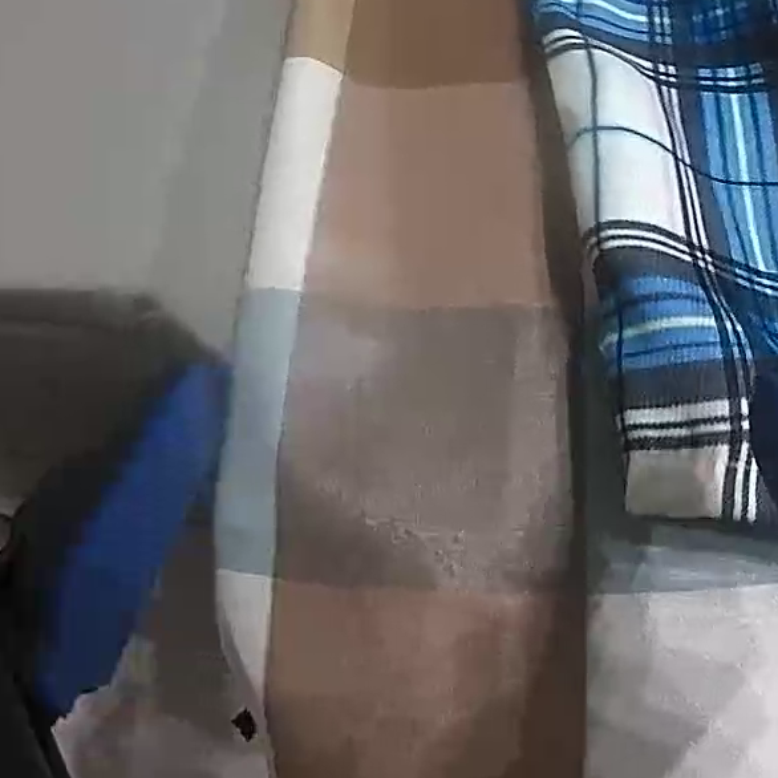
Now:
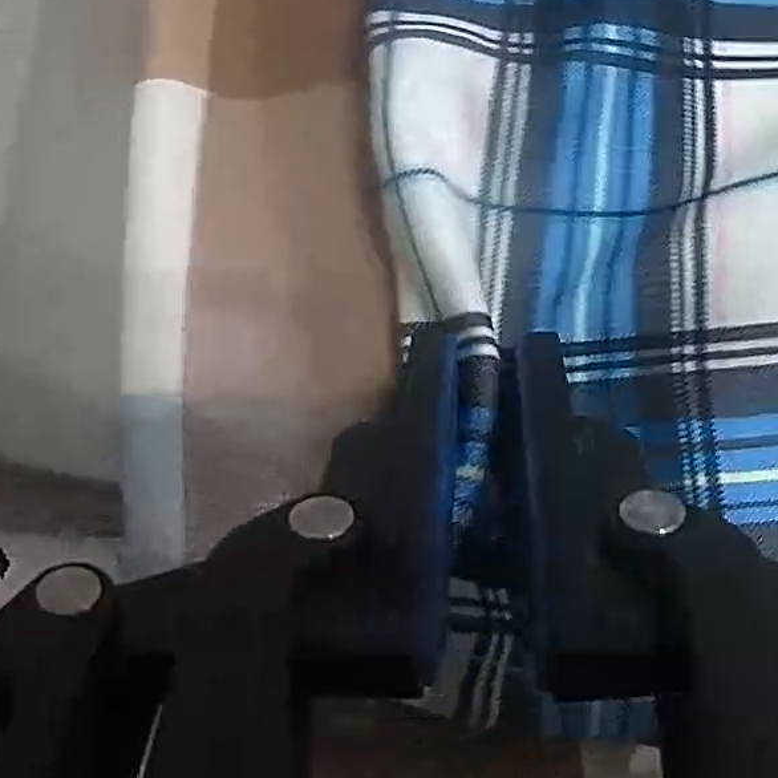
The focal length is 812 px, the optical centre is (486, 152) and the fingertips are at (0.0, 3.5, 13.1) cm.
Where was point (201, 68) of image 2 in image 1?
[340, 58]
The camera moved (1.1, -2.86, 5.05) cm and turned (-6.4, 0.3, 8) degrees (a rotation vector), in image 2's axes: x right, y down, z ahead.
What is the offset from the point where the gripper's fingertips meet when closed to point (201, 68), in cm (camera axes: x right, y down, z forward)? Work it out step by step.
Match in image 1: (340, 58)
Lens distortion: too large to triangulate
Depth by eye: about 15.7 cm
Right of the camera: about -5.8 cm
Down from the camera: about -1.7 cm
Offset = (right, down, depth) - fingertips = (-5.8, -1.7, 15.7) - (0.0, 3.5, 13.1) = (-5.8, -5.2, 2.6) cm
Would closing now pinch that exact spot? no
